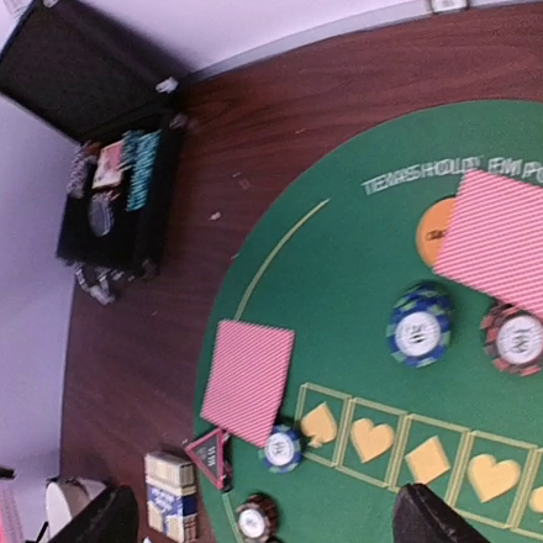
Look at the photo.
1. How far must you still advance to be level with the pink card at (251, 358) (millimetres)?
Roughly 241 millimetres.
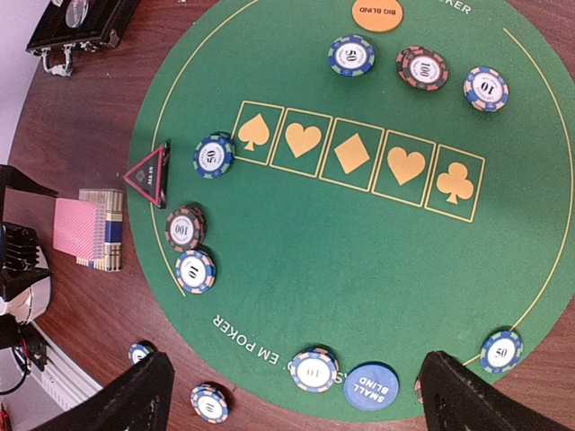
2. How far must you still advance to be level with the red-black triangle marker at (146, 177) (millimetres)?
Roughly 214 millimetres.
